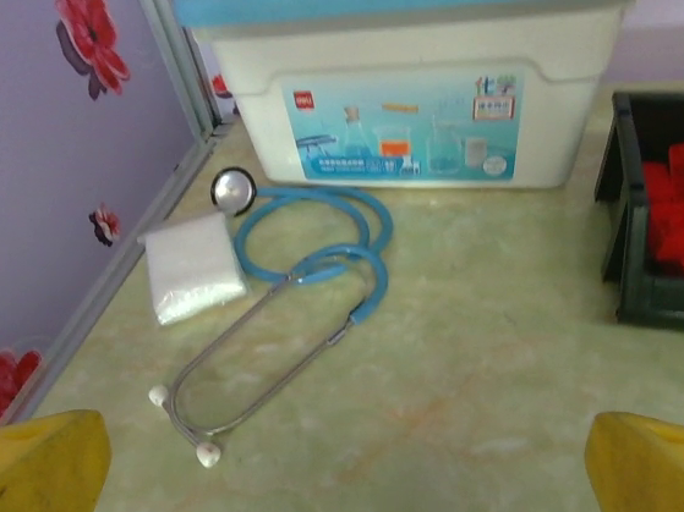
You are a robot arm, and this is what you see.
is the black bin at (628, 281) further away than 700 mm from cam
No

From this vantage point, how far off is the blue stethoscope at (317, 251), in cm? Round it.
37

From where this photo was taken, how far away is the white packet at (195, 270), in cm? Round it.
37

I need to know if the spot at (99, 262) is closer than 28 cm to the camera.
No

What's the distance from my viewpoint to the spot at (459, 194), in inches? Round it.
17

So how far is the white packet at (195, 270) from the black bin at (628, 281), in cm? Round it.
29

